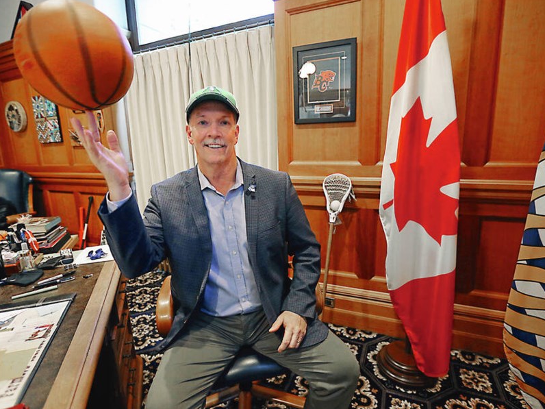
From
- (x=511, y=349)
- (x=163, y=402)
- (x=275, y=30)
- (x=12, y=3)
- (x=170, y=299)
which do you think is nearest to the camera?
(x=163, y=402)

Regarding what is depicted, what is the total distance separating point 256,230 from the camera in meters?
1.34

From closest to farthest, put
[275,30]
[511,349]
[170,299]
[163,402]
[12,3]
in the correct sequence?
[163,402]
[170,299]
[511,349]
[275,30]
[12,3]

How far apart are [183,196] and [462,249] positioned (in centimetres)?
177

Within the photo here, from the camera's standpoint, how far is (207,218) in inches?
52.2

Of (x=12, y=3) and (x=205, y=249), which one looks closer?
(x=205, y=249)

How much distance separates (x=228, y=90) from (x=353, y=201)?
5.20 feet

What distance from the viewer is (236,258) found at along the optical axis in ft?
4.39

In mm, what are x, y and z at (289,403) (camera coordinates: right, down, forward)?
(84, 965, 1455)

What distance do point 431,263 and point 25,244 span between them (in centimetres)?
206

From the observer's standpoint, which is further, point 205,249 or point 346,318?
point 346,318

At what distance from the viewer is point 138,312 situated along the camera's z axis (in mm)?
2525

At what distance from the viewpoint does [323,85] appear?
2070mm

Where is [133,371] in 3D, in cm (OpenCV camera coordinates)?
(-74, 89, 157)

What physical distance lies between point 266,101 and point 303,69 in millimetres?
597

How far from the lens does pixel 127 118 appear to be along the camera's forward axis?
3.39 metres

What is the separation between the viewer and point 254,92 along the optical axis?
8.75 feet

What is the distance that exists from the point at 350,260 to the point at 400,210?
72cm

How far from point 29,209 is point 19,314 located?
11.2ft

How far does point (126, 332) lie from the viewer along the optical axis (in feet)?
5.09

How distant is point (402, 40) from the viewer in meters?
1.62

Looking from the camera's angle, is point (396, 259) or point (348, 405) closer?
point (348, 405)

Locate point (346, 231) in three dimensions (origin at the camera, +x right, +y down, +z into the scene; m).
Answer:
(0.55, 0.20, 2.23)
